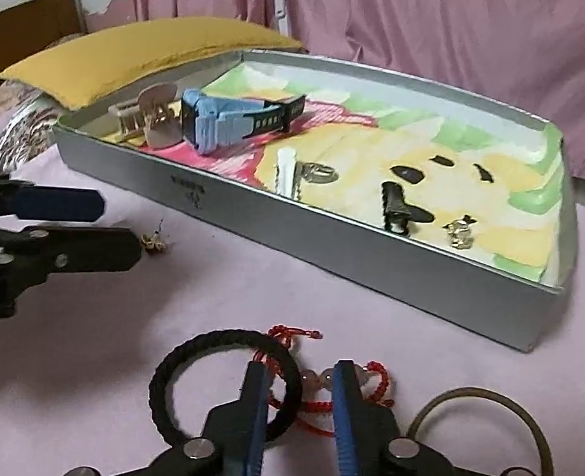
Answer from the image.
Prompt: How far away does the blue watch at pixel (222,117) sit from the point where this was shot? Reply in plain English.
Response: It's roughly 25.0 cm from the lens.

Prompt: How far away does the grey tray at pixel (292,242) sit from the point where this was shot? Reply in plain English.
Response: It's roughly 18.4 cm from the lens.

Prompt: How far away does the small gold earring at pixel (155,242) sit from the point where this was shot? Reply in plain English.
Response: It's roughly 20.1 cm from the lens.

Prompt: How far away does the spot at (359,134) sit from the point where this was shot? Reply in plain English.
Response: It's roughly 29.8 cm from the lens.

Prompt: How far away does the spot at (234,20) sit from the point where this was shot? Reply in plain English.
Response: It's roughly 87.4 cm from the lens.

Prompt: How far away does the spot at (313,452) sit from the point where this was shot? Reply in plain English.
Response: It's roughly 11.9 cm from the lens.

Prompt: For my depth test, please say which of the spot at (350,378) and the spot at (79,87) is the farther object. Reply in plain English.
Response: That's the spot at (79,87).

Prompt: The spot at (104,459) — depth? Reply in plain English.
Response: Somewhere near 11.3 cm.

